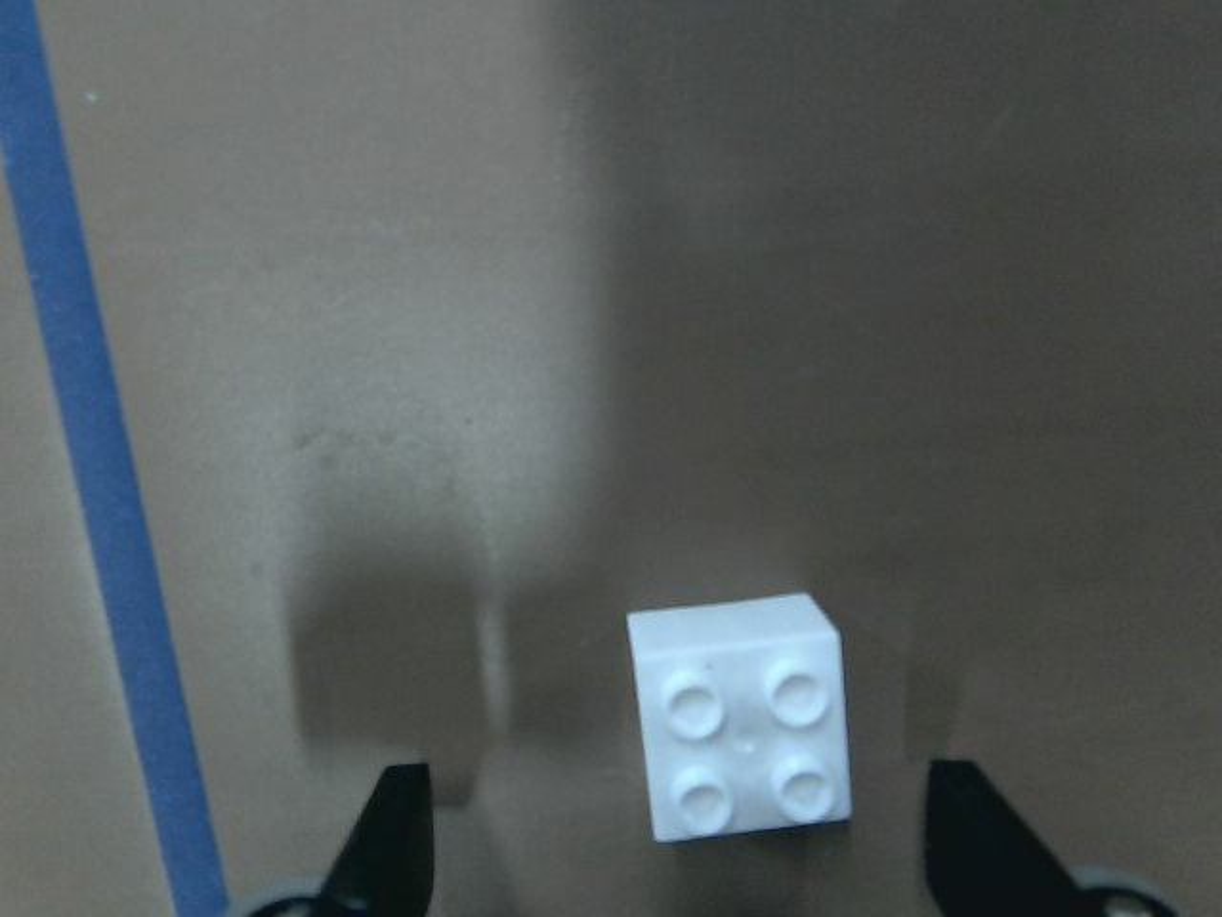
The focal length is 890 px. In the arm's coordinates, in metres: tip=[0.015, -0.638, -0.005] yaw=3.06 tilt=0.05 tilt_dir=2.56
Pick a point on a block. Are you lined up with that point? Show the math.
Block: pixel (739, 679)
Where the gripper would land: (684, 779)
Gap right in the image ≈ 0.008 m
Gap up in the image ≈ 0.025 m
Image right, in the arm's axes = (cos(yaw), sin(yaw)) = (cos(3.06), sin(3.06)) = (-0.997, 0.082)
Image up, in the arm's axes = (-sin(yaw), cos(yaw)) = (-0.082, -0.997)
Move = gap right * image right + gap up * image up = 0.008 * (-0.997, 0.082) + 0.025 * (-0.082, -0.997) = (-0.010, -0.024) m
Target = tip + move = (0.015, -0.638) + (-0.010, -0.024) = (0.005, -0.662) m
Distance to move = sqrt((-0.010)^2 + (-0.024)^2) = 0.026 m
Lined up (within 0.02 m)? 0.026 >= 0.02, so no
